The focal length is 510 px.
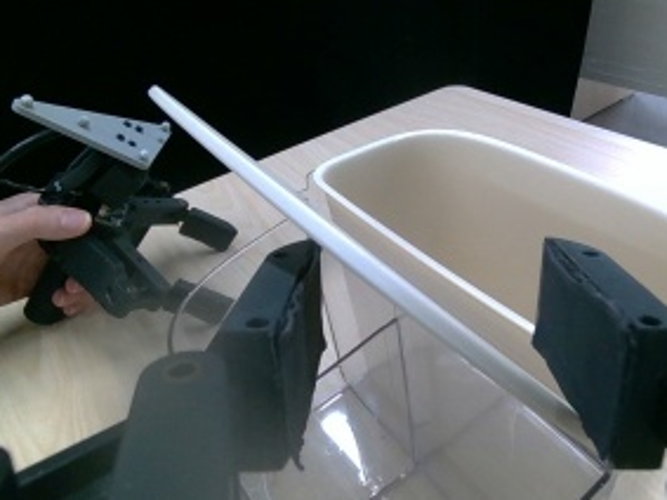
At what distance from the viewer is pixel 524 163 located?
20.9 cm

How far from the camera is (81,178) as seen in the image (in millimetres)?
329

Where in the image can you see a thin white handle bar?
(279, 196)

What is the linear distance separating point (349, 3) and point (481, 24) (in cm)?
32.2

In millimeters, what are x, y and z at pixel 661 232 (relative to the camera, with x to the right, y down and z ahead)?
(111, -6, 163)

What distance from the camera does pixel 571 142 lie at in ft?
1.621

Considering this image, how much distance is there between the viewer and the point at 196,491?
0.051 meters

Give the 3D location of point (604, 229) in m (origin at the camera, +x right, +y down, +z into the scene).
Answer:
(0.103, -0.008, 0.185)

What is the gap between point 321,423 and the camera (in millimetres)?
285

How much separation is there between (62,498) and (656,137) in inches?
68.02

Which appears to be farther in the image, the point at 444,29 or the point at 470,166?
the point at 444,29

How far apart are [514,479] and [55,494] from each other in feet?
0.622

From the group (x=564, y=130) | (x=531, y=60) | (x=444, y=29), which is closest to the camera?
(x=564, y=130)

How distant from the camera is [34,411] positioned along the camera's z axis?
338mm

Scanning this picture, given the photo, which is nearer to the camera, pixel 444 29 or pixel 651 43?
pixel 444 29

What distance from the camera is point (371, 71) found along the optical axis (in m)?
0.943

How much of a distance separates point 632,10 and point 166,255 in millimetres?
1724

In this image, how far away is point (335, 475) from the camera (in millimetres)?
259
